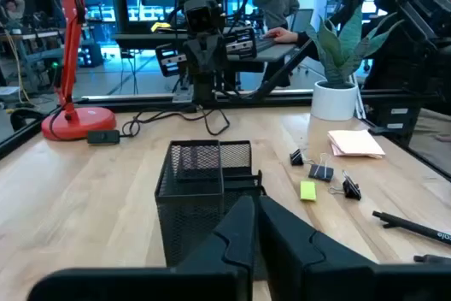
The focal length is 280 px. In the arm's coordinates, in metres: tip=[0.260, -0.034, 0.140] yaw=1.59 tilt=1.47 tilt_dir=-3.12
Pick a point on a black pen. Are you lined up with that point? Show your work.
Black pen: pixel (396, 221)
Going straight down, the gripper lands: below the picture
Gap right in the picture: about 0.186 m
Gap up in the picture: about 0.164 m
Picture right, in the arm's axes = (cos(yaw), sin(yaw)) = (cos(1.59), sin(1.59)) = (-0.019, 1.000)
Picture up, in the arm's axes = (-sin(yaw), cos(yaw)) = (-1.000, -0.019)
Move = gap right * picture right + gap up * picture up = 0.186 * (-0.019, 1.000) + 0.164 * (-1.000, -0.019) = (-0.168, 0.183) m
Target = tip + move = (0.260, -0.034) + (-0.168, 0.183) = (0.092, 0.149) m
Distance to move = sqrt((-0.168)^2 + 0.183^2) = 0.248 m
Lined up (within 0.02 m)? 0.248 >= 0.02, so no
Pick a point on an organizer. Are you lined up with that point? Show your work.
Organizer: pixel (206, 179)
Going straight down, the gripper lands: below the picture
Gap right in the picture: about -0.034 m
Gap up in the picture: about 0.175 m
Picture right, in the arm's axes = (cos(yaw), sin(yaw)) = (cos(1.59), sin(1.59)) = (-0.019, 1.000)
Picture up, in the arm's axes = (-sin(yaw), cos(yaw)) = (-1.000, -0.019)
Move = gap right * picture right + gap up * picture up = -0.034 * (-0.019, 1.000) + 0.175 * (-1.000, -0.019) = (-0.174, -0.037) m
Target = tip + move = (0.260, -0.034) + (-0.174, -0.037) = (0.086, -0.071) m
Distance to move = sqrt((-0.174)^2 + (-0.037)^2) = 0.178 m
Lined up (within 0.02 m)? 0.178 >= 0.02, so no
